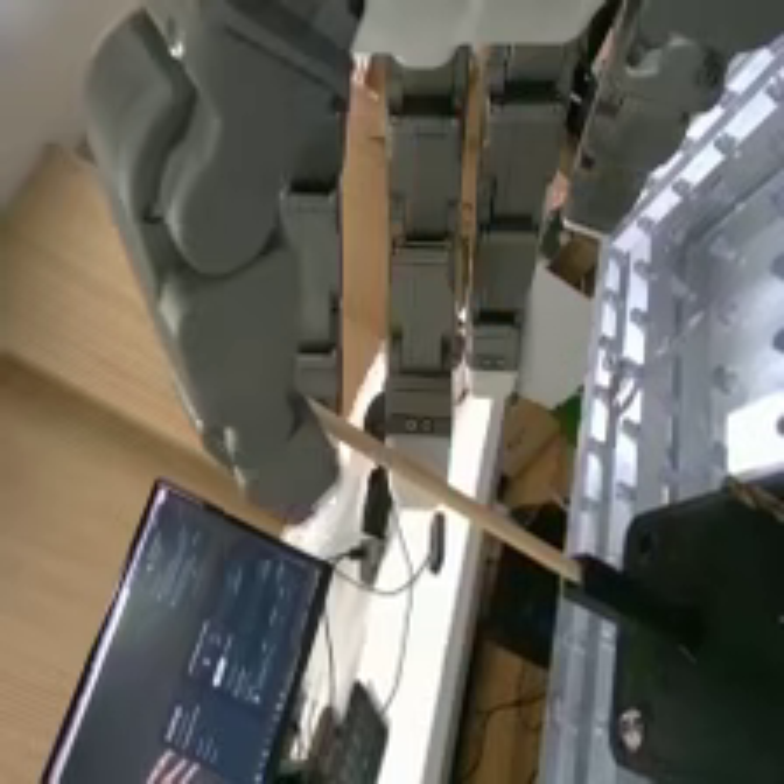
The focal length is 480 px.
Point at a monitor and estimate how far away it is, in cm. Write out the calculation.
Pixel: (197, 663)
Endpoints: (102, 631), (292, 704)
Apparent size = sqrt((292 - 102)^2 + (704 - 631)^2) = 204 px
True size ≈ 31.7 cm
Distance from the camera = focal length * true size / apparent size = 480 * 31.7 / 204 = 74.6 cm
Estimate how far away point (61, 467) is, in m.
2.344
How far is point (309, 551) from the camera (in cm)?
88.5
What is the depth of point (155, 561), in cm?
79.3
